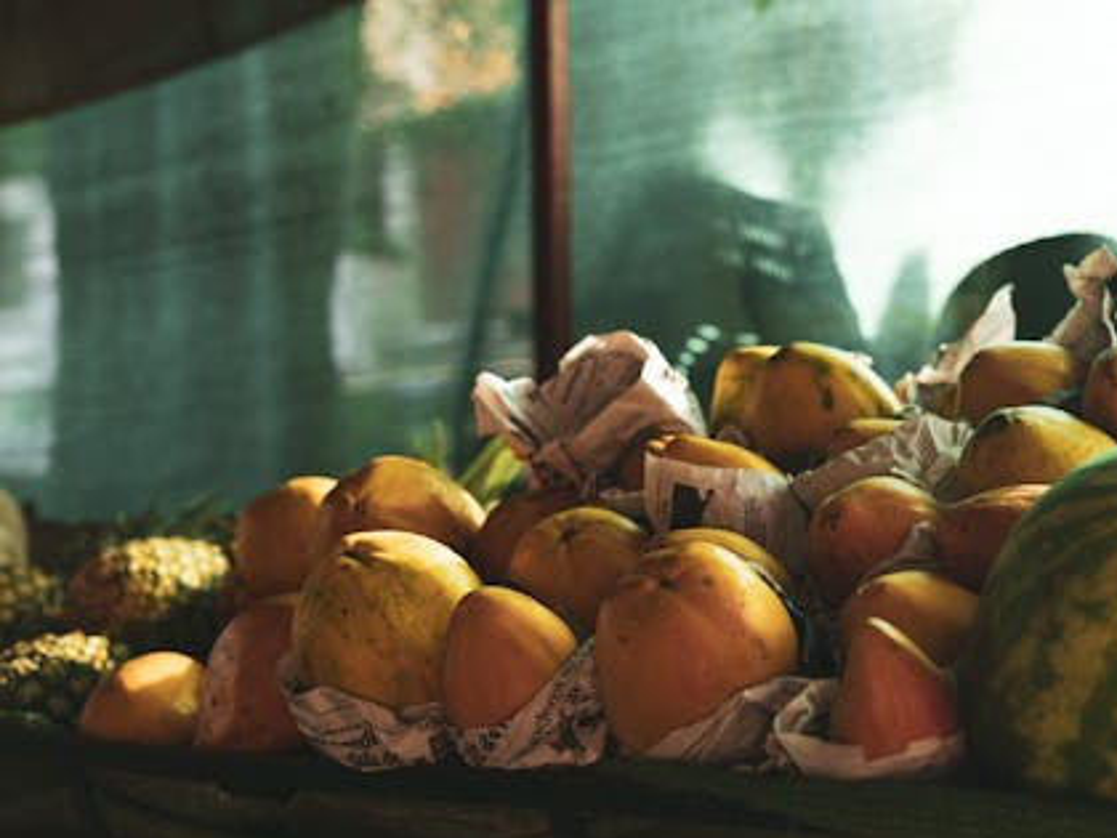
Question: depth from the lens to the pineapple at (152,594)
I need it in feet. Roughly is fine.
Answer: 6 ft

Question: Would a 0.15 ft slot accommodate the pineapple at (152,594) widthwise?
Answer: no

